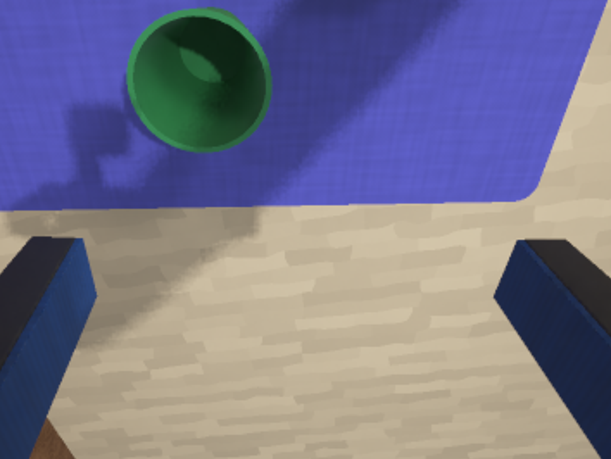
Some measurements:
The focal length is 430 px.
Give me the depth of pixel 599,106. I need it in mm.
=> 328 mm
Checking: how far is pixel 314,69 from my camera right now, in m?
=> 0.287 m
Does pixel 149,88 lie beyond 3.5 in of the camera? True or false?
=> true
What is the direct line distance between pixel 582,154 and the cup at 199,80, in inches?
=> 11.5 in
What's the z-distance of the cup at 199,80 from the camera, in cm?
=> 27.5 cm
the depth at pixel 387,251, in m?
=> 0.387 m
